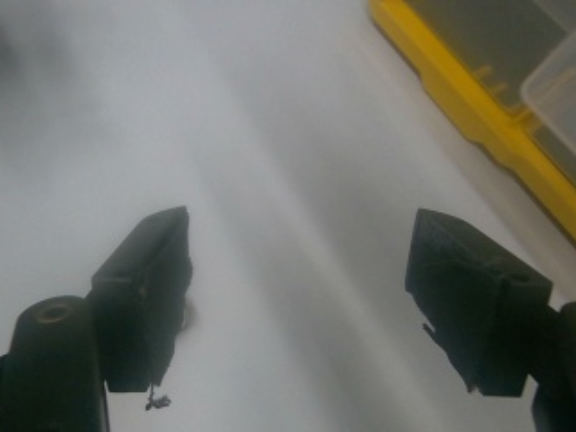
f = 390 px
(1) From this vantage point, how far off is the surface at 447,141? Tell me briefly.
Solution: Looks like 27.1 cm.
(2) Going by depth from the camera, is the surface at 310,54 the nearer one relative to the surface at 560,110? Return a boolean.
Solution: False
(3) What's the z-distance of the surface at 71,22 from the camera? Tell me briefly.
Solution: Maybe 28.6 cm.
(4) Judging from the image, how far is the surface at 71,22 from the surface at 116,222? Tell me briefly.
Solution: Estimated: 17.0 cm.
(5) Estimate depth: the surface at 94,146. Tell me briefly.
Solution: The depth is 25.4 cm.
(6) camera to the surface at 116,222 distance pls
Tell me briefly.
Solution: I'd say 23.8 cm.
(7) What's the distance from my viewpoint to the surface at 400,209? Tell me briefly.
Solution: Depth: 25.3 cm.
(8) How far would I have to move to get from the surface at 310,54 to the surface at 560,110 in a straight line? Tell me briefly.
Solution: That's roughly 15.9 cm.
